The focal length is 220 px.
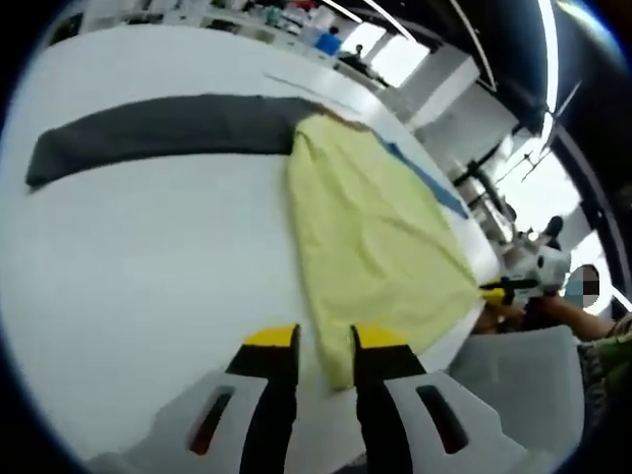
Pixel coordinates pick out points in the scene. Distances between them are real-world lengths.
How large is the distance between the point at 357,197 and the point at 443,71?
4.624 m

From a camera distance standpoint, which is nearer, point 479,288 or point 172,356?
point 172,356

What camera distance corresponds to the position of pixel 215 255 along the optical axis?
12.6 centimetres

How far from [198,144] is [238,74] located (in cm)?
25.9

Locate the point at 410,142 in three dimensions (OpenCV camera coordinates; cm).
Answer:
(34.1, -34.1, 67.6)

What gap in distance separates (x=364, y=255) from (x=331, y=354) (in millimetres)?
98

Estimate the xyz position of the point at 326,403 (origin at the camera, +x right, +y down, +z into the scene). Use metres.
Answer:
(0.005, 0.104, 0.106)

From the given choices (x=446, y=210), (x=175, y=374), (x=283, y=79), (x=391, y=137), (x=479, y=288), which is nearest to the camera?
(x=175, y=374)

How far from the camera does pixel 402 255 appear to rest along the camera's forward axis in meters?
0.231

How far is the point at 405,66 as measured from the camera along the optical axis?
3672 mm

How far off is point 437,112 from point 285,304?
479.4 centimetres

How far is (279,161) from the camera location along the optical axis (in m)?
0.211

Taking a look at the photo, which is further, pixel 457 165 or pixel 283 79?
pixel 457 165

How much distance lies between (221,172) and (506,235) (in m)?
2.410

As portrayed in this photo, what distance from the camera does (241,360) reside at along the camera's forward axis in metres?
0.071

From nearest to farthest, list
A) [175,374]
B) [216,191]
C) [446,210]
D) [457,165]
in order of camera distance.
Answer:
[175,374], [216,191], [446,210], [457,165]

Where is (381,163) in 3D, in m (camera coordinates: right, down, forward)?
(0.111, -0.127, 0.345)

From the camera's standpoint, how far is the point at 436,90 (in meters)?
2.900

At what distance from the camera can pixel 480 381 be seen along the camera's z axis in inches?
6.14

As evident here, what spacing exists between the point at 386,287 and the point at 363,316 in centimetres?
4.5

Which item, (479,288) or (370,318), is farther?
(479,288)

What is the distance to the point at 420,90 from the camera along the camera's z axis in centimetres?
314.9

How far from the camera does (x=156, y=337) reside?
0.081 metres
